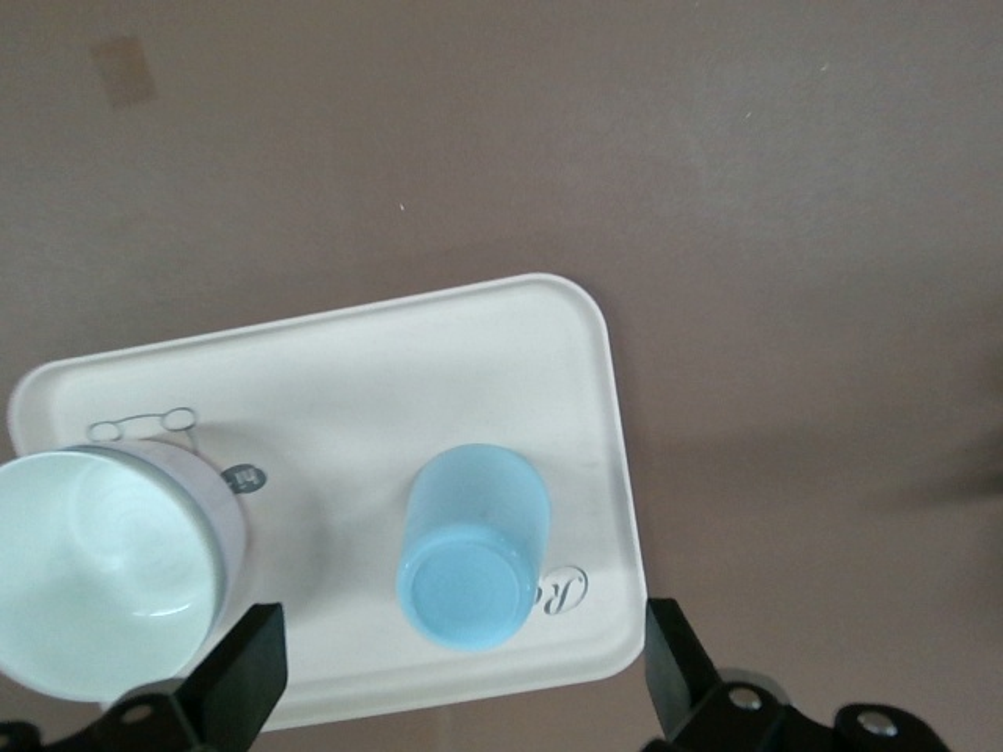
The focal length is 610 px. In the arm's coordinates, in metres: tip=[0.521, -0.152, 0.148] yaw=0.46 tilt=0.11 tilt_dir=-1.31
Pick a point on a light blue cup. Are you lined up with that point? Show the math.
Light blue cup: pixel (478, 505)
Spot straight below the gripper: (491, 451)
Gap right in the picture ~ -0.003 m
Gap up in the picture ~ -0.009 m
Picture right, in the arm's axes = (cos(yaw), sin(yaw)) = (cos(0.46), sin(0.46)) = (0.896, 0.444)
Picture up, in the arm's axes = (-sin(yaw), cos(yaw)) = (-0.444, 0.896)
Move = gap right * picture right + gap up * picture up = -0.003 * (0.896, 0.444) + (-0.009) * (-0.444, 0.896) = (0.001, -0.009) m
Target = tip + move = (0.521, -0.152) + (0.001, -0.009) = (0.522, -0.161) m
Distance to move = sqrt(0.001**2 + (-0.009)**2) = 0.009 m
Lined up (within 0.02 m)? 0.009 < 0.02, so yes
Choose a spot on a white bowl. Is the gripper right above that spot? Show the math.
White bowl: pixel (123, 533)
Spot straight below the gripper: (491, 451)
Gap right in the picture ~ -0.189 m
Gap up in the picture ~ -0.039 m
Picture right, in the arm's axes = (cos(yaw), sin(yaw)) = (cos(0.46), sin(0.46)) = (0.896, 0.444)
Picture up, in the arm's axes = (-sin(yaw), cos(yaw)) = (-0.444, 0.896)
Move = gap right * picture right + gap up * picture up = -0.189 * (0.896, 0.444) + (-0.039) * (-0.444, 0.896) = (-0.152, -0.119) m
Target = tip + move = (0.521, -0.152) + (-0.152, -0.119) = (0.369, -0.271) m
Distance to move = sqrt((-0.152)**2 + (-0.119)**2) = 0.193 m
Lined up (within 0.02 m)? 0.193 >= 0.02, so no
